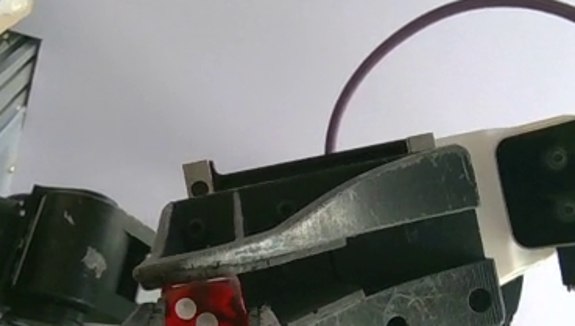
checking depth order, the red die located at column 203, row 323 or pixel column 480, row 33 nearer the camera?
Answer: The red die located at column 203, row 323
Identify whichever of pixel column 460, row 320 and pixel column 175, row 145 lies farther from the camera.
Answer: Pixel column 175, row 145
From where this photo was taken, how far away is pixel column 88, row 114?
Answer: 0.709 m
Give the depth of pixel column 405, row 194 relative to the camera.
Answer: 0.206 m
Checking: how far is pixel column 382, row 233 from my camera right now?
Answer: 0.204 m
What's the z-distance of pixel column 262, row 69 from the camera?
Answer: 0.708 m
